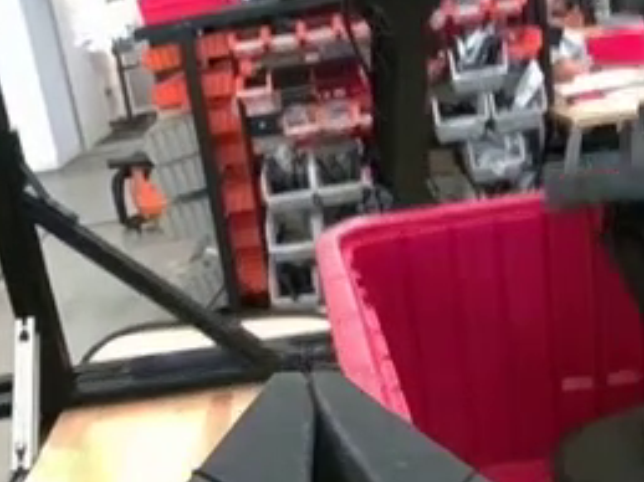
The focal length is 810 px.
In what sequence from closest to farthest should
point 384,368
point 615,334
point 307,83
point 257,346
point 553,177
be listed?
point 384,368
point 553,177
point 615,334
point 257,346
point 307,83

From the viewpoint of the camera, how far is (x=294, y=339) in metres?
0.870

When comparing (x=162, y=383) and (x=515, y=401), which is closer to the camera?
(x=515, y=401)

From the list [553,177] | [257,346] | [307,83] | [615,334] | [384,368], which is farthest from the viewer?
[307,83]

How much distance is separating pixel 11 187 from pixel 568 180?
1.750ft

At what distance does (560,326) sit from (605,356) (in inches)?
1.59

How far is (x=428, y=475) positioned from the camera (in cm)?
7.4

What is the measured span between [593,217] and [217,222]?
2387 mm

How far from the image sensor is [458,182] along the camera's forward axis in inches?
100.14

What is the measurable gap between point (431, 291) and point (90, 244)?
362 mm

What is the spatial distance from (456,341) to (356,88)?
6.435ft

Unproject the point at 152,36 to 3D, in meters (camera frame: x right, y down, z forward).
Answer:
(-0.590, -0.707, 2.745)

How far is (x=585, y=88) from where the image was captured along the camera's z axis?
2827 mm

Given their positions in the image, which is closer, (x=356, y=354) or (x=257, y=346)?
(x=356, y=354)

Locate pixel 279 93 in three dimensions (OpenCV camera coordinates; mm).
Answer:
(-141, -459, 2525)

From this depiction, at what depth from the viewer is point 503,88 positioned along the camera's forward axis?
7.868 ft

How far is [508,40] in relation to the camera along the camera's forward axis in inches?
94.62

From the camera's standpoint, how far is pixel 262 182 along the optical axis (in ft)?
8.240

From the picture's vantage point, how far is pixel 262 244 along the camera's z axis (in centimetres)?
277.7

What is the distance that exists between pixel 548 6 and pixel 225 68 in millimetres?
994

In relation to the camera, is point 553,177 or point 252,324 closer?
point 553,177

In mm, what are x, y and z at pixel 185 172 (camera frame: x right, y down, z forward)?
(-512, -251, 2940)

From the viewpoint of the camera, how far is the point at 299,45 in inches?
94.76
